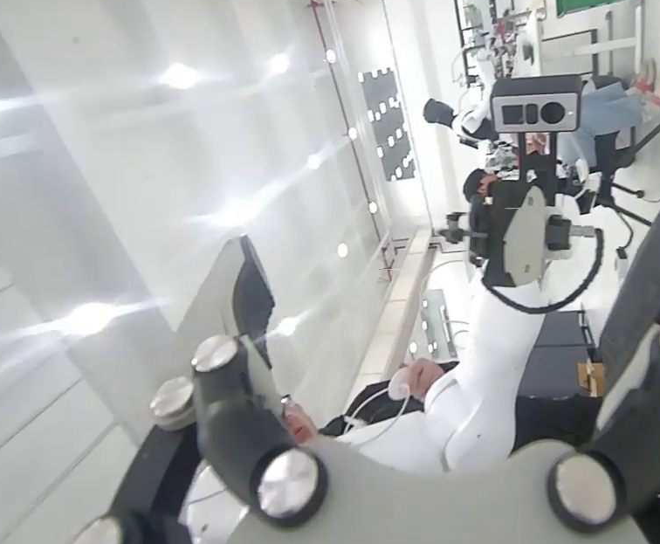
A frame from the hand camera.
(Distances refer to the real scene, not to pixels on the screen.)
Euclidean distance point (423, 14) to point (279, 11)	2.33 metres.
point (9, 122) observed depth	4.34 metres.
far object point (224, 179) vs point (70, 182)	Point (224, 179).
point (92, 30) to point (224, 179) dist	1.96 metres.
point (423, 14) to point (102, 191) depth separation	1.10 metres.
point (92, 30) z distance from camera	4.52 metres.
distance from point (9, 122) to point (70, 182)	0.67 metres.
